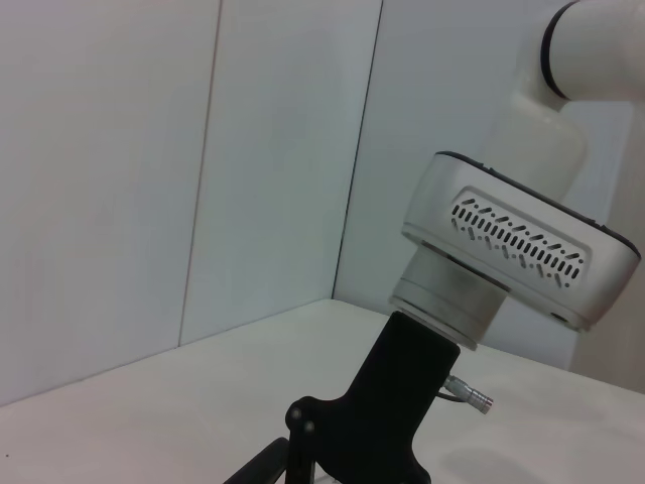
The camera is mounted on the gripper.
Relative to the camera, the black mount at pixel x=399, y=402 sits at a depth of 30 centimetres.
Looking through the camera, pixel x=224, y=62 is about 66 centimetres away.
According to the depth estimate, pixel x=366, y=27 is 94 centimetres from the camera.
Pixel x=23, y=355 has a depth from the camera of 51 centimetres.
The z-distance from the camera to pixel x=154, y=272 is 63 centimetres.
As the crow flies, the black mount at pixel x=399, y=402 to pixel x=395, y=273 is 71 centimetres.
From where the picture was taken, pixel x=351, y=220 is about 103 centimetres away.
